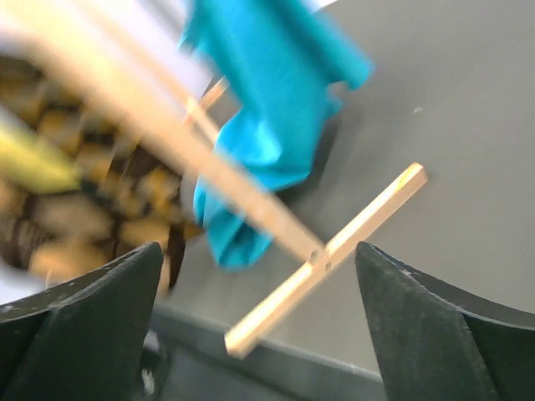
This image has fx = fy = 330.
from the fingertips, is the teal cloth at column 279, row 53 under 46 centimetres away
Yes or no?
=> Yes.
